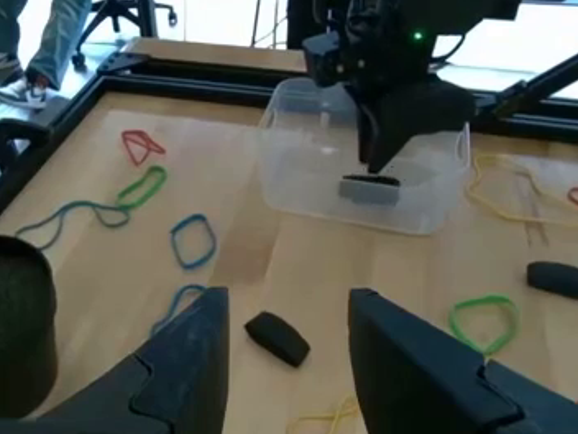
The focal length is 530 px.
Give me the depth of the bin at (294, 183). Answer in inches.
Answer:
20.7 inches
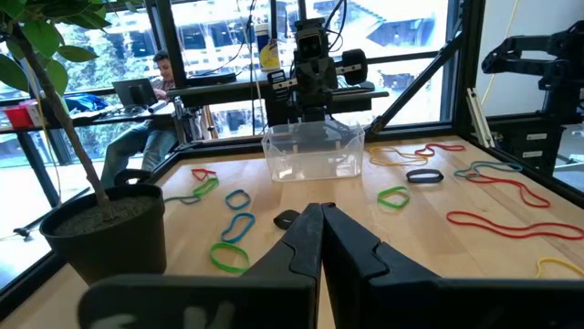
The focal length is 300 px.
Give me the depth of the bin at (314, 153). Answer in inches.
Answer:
21.6 inches
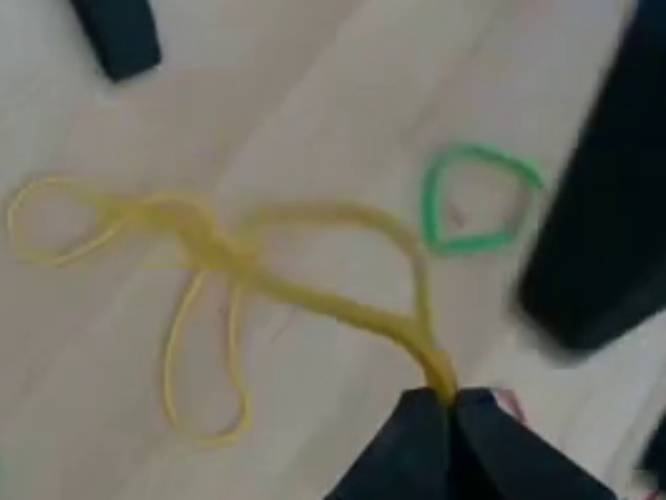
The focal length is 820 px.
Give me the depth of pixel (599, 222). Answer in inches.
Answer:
3.4 inches
